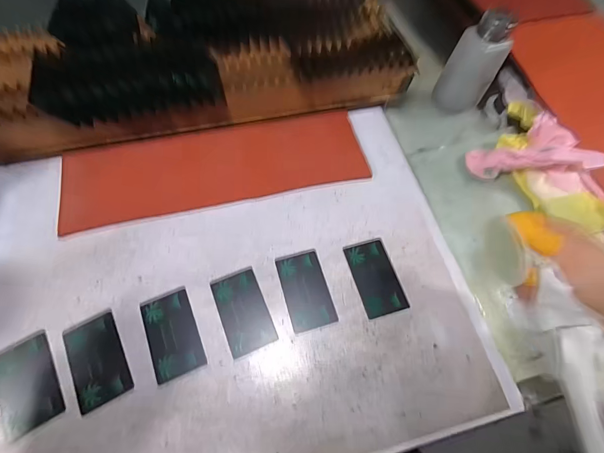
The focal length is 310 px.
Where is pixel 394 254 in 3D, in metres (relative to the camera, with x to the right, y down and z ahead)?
(0.108, 0.033, 0.368)

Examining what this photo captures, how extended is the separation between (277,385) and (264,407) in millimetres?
22

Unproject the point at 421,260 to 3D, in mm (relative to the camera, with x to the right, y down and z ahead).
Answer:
(140, 39, 366)

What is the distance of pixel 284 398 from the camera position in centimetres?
29.9

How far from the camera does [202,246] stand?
0.368 m

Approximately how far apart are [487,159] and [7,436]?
0.608 meters

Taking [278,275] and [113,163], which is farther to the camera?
[113,163]

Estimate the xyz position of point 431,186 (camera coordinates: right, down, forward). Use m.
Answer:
(0.171, -0.053, 0.414)

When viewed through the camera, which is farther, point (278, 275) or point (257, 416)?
point (278, 275)

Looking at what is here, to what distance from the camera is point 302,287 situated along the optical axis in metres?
0.349

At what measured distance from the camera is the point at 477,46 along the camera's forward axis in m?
0.399

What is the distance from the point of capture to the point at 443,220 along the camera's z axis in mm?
389

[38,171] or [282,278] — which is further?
[38,171]

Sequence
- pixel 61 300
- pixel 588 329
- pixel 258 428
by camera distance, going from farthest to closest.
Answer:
pixel 61 300
pixel 258 428
pixel 588 329

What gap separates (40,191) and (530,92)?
27.88 inches

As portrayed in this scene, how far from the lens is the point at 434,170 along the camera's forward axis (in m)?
0.429

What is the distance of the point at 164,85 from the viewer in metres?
0.344

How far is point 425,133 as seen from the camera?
472 millimetres

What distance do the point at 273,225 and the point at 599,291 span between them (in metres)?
0.302

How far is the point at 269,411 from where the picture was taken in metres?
0.295

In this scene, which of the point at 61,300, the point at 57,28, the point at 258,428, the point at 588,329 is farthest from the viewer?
the point at 57,28

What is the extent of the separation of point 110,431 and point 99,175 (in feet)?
0.928

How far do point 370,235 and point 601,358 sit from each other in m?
0.219
